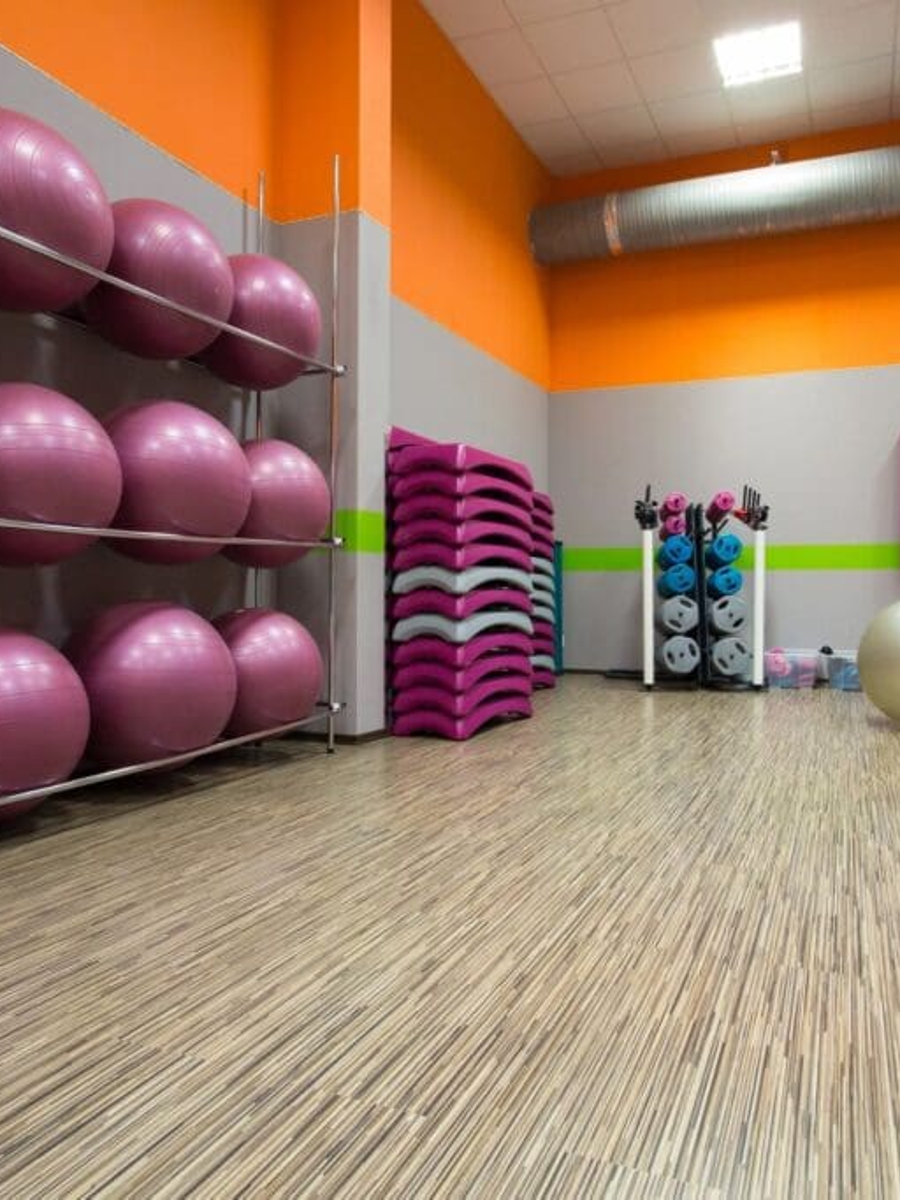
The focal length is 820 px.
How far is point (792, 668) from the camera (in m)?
5.602
